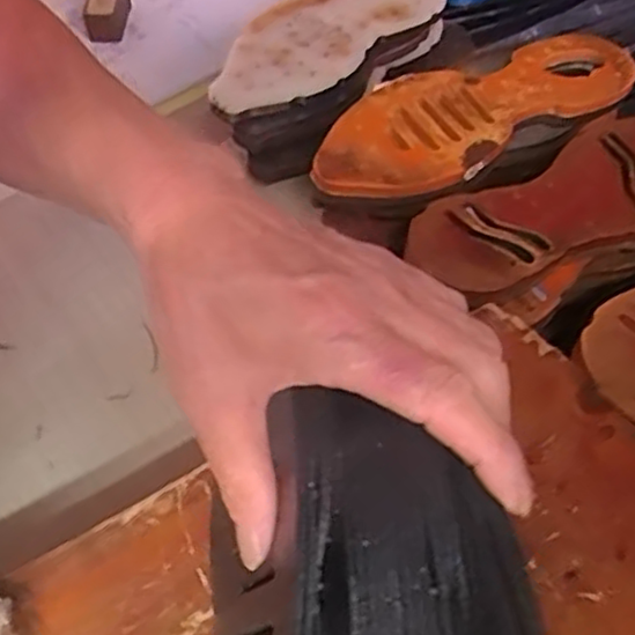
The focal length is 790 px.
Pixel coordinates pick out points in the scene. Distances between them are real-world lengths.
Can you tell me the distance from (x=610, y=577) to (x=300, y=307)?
190 mm

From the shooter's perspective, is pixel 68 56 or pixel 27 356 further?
pixel 27 356

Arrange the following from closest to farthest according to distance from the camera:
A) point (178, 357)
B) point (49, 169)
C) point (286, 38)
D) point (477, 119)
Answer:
point (178, 357), point (49, 169), point (477, 119), point (286, 38)

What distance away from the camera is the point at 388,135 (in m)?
0.57

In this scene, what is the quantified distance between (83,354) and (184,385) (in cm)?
35.8

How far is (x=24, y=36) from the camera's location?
0.34m

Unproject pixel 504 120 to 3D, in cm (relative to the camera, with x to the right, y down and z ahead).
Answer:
(14.2, -14.9, 59.0)

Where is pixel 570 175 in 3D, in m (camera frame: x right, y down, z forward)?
(0.184, -0.104, 0.569)

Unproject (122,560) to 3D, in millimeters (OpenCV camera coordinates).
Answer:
(-82, 102, 337)

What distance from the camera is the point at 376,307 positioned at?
0.26 m

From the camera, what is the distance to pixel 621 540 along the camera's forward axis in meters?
0.35

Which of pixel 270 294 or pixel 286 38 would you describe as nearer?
pixel 270 294

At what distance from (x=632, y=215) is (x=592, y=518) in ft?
0.87

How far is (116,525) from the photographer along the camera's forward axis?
345mm

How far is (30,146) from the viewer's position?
1.075 feet

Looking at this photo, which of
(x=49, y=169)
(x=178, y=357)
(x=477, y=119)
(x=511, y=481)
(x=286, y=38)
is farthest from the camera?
(x=286, y=38)

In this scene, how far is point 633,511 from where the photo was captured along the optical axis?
1.157 ft

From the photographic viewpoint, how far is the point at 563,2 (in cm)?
110.5

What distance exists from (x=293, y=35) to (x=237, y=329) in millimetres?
480

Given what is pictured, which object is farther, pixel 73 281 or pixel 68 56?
pixel 73 281

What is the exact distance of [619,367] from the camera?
45.7 cm

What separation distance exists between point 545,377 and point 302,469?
0.18 metres

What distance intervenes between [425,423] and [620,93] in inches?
18.52
